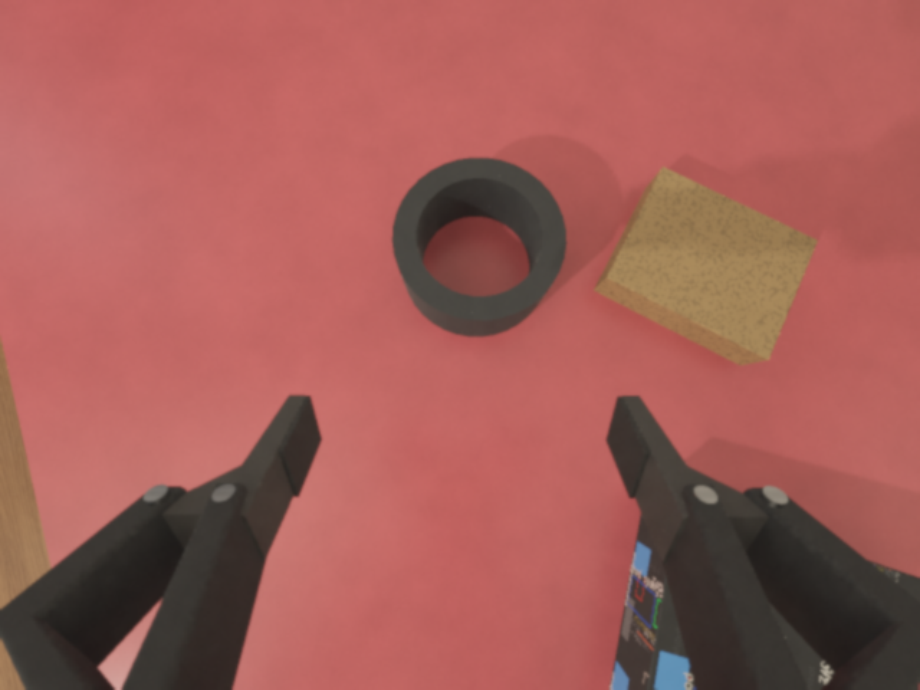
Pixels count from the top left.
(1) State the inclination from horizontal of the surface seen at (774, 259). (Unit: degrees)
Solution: 0 deg
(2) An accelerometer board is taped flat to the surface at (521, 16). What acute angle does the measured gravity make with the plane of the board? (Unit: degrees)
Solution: 90 deg
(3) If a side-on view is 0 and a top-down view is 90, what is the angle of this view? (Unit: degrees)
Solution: 79 deg
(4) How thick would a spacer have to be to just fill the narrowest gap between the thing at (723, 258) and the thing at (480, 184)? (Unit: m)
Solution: 0.033 m
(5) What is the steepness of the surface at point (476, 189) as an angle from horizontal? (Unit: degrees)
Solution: 90 deg
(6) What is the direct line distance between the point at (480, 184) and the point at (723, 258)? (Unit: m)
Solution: 0.165 m
